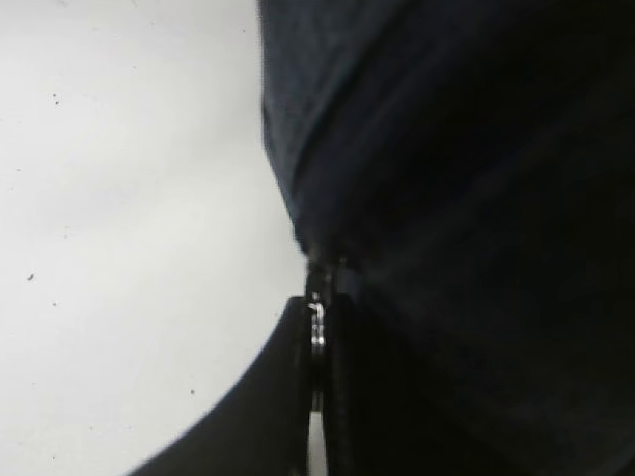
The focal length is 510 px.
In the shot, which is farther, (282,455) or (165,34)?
(165,34)

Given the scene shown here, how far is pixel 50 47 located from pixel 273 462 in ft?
0.73

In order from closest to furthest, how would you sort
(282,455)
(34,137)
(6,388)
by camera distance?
(282,455)
(6,388)
(34,137)

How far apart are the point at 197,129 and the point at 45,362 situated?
0.10 metres

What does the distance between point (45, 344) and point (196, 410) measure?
51mm

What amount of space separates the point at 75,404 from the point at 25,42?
0.540ft

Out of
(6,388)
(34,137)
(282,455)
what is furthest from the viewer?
(34,137)

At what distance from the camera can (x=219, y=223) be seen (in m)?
0.17

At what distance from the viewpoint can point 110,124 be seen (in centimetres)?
19.8

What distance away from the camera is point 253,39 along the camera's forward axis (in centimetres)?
22.0

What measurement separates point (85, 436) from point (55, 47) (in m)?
0.17

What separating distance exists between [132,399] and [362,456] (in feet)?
0.35

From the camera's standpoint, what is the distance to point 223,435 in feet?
0.23

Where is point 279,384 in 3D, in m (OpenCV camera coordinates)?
(-0.006, 0.024, 0.084)

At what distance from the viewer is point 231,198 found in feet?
0.59

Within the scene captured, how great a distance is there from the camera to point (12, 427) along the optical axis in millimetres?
146

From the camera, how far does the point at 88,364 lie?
0.15 metres

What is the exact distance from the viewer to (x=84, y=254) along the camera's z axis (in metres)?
0.17

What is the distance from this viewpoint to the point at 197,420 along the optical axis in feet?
0.47

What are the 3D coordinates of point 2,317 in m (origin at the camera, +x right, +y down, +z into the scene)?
(-0.098, 0.025, 0.161)

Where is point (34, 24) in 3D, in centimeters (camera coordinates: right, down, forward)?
(-12.8, -9.7, 23.0)

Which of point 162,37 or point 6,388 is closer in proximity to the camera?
point 6,388

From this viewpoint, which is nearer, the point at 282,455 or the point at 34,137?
the point at 282,455
